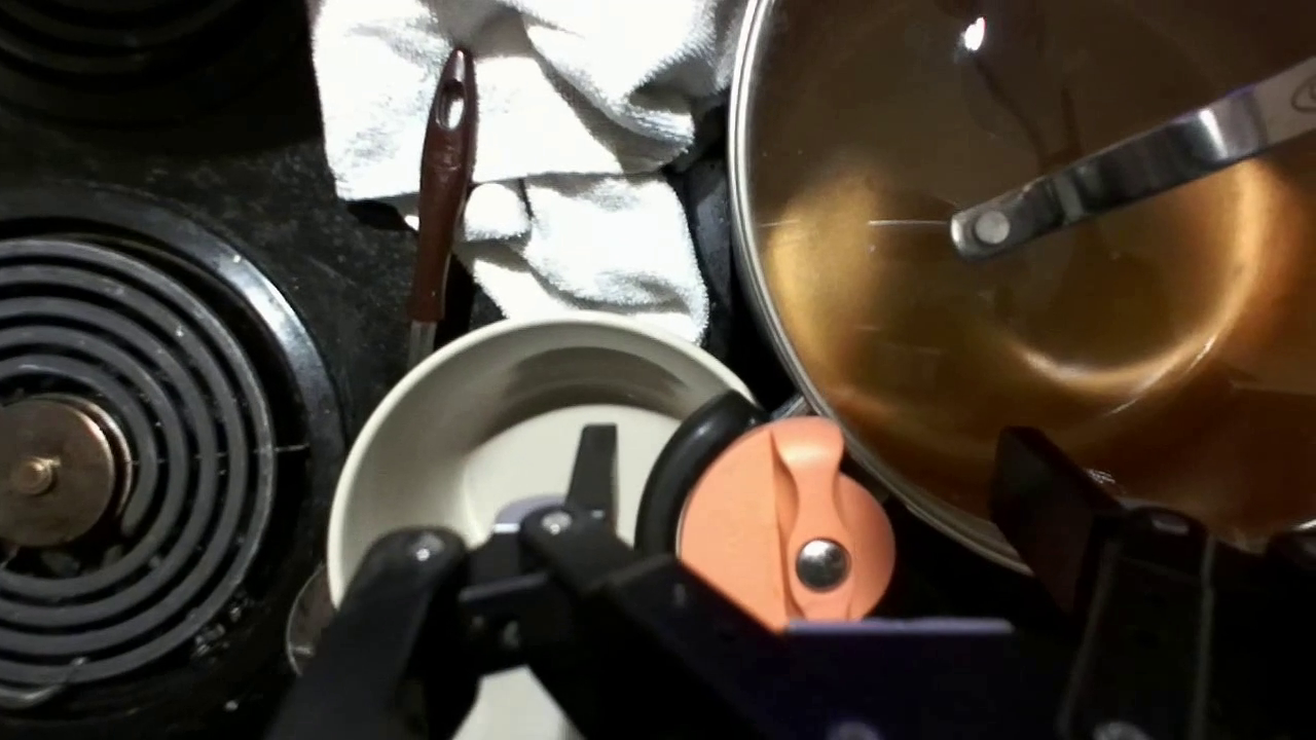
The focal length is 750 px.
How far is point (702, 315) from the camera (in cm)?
28.9
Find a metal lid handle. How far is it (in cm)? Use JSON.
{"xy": [1146, 164], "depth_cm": 16.7}
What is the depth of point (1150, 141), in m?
0.166
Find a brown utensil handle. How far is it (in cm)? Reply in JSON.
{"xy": [447, 185], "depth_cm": 27.5}
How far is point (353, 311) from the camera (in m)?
0.310
